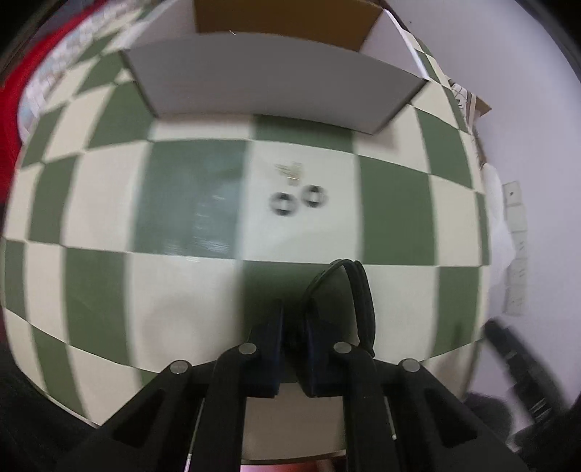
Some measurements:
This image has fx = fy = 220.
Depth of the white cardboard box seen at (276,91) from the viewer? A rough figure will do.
11 centimetres or so.
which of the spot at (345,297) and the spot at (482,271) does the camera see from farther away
The spot at (482,271), I'd say.
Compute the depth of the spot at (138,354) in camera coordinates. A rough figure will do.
The camera is 11 centimetres from the spot at (138,354).
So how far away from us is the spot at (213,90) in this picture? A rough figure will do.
It's about 10 centimetres away.
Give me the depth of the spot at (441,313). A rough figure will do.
15 centimetres, roughly.
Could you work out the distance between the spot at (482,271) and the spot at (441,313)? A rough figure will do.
I'd say 8 centimetres.
